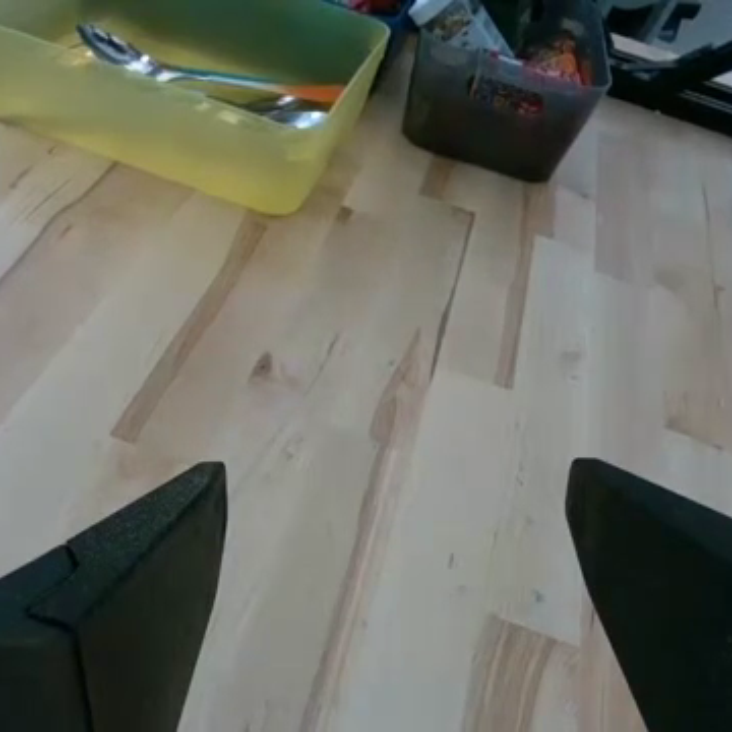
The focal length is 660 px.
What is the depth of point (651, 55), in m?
0.66
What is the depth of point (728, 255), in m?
0.49
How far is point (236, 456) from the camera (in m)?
0.30
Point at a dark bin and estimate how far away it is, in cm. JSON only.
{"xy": [509, 141], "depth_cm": 48.2}
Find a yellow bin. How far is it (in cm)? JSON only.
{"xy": [31, 74], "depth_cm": 38.5}
